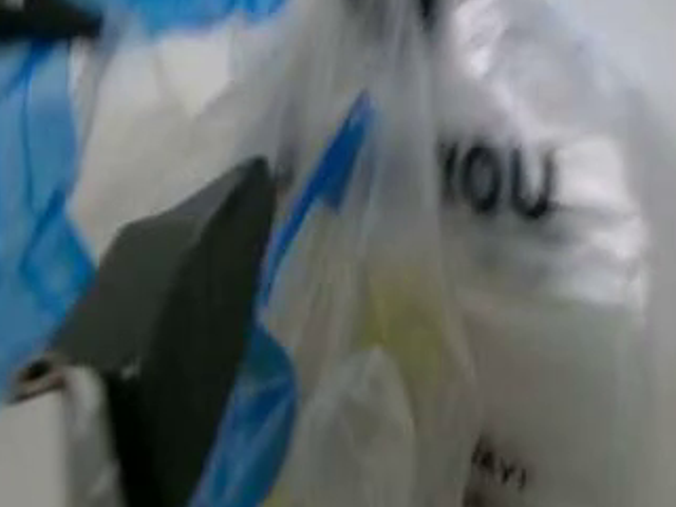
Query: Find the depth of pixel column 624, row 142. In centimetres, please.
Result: 36.6 centimetres
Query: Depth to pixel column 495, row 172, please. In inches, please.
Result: 15.4 inches
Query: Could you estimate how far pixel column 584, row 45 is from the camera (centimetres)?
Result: 39.9 centimetres
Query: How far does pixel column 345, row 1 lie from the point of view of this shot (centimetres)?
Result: 43.5 centimetres
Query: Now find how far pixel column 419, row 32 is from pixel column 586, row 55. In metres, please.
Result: 0.104 metres
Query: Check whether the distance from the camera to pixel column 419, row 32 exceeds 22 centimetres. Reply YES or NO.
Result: YES
